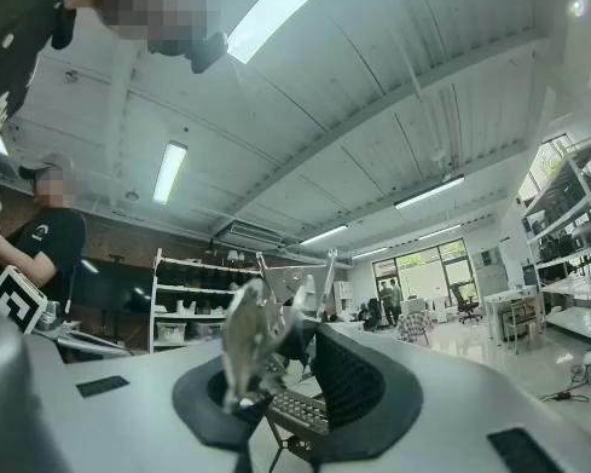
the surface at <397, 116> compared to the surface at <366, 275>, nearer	the surface at <397, 116>
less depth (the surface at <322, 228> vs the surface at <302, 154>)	the surface at <302, 154>
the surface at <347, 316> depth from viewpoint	11.8 feet
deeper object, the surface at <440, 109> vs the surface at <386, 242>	the surface at <386, 242>
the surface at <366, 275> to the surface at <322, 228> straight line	7.2 feet
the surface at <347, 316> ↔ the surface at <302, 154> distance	10.9 feet
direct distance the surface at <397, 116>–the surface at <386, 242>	9.9 feet
